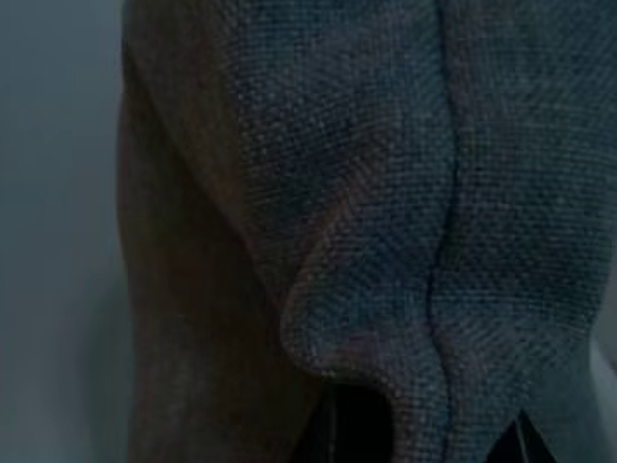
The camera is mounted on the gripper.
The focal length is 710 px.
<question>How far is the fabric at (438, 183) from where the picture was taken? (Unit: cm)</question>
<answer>About 8.6 cm</answer>
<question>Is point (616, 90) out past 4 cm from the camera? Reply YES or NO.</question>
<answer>YES</answer>
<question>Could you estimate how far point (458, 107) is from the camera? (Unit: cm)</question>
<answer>About 9.0 cm</answer>
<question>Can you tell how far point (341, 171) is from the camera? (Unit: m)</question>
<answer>About 0.092 m</answer>
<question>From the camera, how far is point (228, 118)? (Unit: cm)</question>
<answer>About 9.8 cm</answer>
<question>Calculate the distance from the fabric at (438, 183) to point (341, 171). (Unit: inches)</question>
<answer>About 0.5 in</answer>
